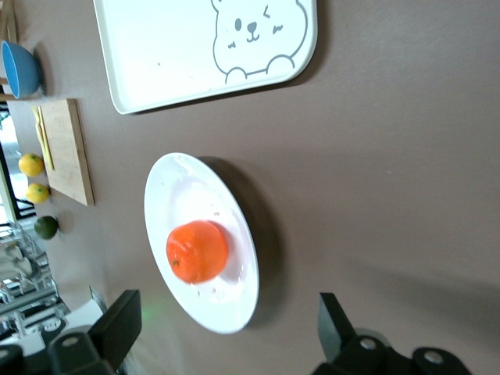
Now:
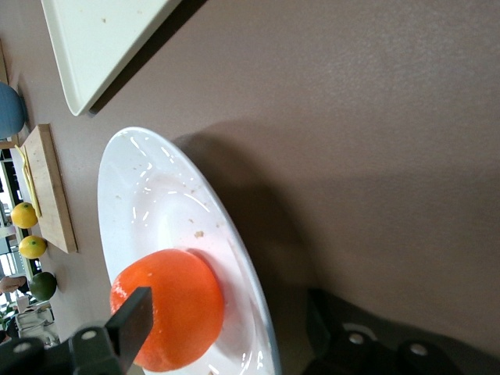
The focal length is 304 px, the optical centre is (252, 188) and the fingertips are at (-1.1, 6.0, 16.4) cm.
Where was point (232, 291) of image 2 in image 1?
[233, 246]
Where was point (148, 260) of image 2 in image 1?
[190, 226]
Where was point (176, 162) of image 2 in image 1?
[208, 176]
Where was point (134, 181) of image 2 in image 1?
[174, 178]
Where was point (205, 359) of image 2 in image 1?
[213, 281]
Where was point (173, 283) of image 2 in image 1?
[205, 240]
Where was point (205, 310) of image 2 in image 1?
[219, 255]
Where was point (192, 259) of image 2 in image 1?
[213, 228]
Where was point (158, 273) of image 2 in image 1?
[197, 235]
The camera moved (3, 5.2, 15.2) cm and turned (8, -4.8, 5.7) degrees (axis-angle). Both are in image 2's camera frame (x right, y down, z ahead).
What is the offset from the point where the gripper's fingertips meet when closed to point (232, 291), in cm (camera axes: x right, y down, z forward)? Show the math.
In image 1: (233, 246)
Lens distortion: small, but the point shifts too little to triangulate reliably
Estimated depth ≈ 18.8 cm
Right of the camera = (x - centre x) * depth / focal length = (232 - 252) * 18.8 / 304 = -1.2 cm
Down from the camera = (y - centre y) * depth / focal length = (291 - 188) * 18.8 / 304 = 6.4 cm
Offset = (right, down, depth) - fingertips = (-1.2, 6.4, 18.8) - (-1.1, 6.0, 16.4) = (-0.1, 0.4, 2.4) cm
Between the fingers? no
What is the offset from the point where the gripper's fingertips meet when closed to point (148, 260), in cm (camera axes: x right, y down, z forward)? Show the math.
In image 1: (190, 226)
Lens distortion: small
Corrected for the turn = (190, 226) rotated by (-8, 4.8, -5.7) degrees = (221, 274)
Parallax in x = 221 - 148 = 73 px
Pixels from centre = 221 - 252 = -31 px
Depth = (focal length * move right - pixels from centre * move ahead) / parallax = (304 * 3 - (-31) * 15.2) / 73 = (912 - (-471.2)) / 73 = 1383.2 / 73 = 18.9 cm
Right of the camera = (x - centre x) * depth / focal length = (148 - 252) * 18.9 / 304 = -6.5 cm
Down from the camera = (y - centre y) * depth / focal length = (260 - 188) * 18.9 / 304 = 4.5 cm
Offset = (right, down, depth) - fingertips = (-6.5, 4.5, 18.9) - (-1.1, 6.0, 16.4) = (-5.4, -1.5, 2.5) cm
Between the fingers? no
